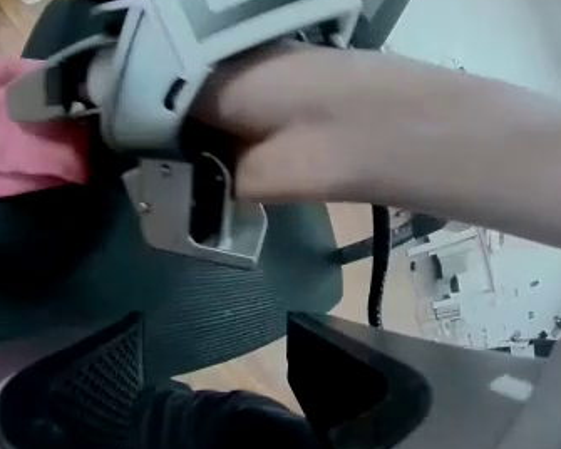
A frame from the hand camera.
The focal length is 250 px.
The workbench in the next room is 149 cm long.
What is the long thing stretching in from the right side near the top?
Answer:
A person's bare forearm
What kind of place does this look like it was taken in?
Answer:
A cluttered indoor workspace
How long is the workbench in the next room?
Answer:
The workbench in the next room is 149 cm long.
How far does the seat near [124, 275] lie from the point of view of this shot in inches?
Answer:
6.9 inches.
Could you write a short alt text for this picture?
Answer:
A person's arm reaches into a pale gripper device above a dark chair in a cluttered room.
